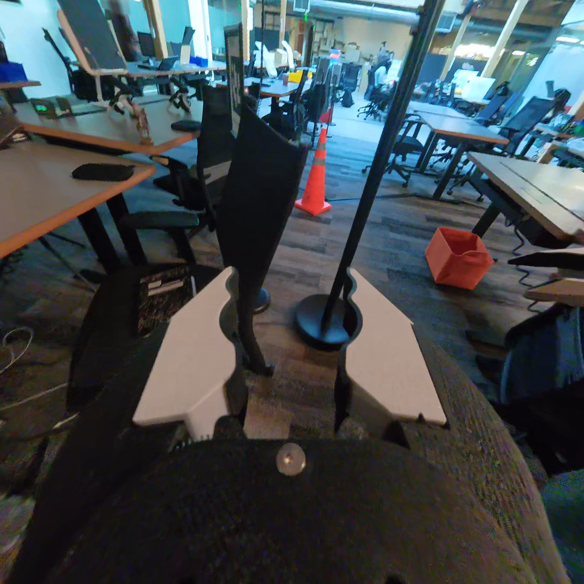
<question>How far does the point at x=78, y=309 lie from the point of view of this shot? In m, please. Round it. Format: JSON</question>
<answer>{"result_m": 1.4}</answer>
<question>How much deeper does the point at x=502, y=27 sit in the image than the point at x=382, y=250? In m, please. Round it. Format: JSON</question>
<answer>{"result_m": 2.8}</answer>
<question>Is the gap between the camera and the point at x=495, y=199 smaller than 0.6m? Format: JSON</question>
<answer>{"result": false}</answer>
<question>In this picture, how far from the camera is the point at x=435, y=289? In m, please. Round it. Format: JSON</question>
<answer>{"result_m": 1.8}</answer>
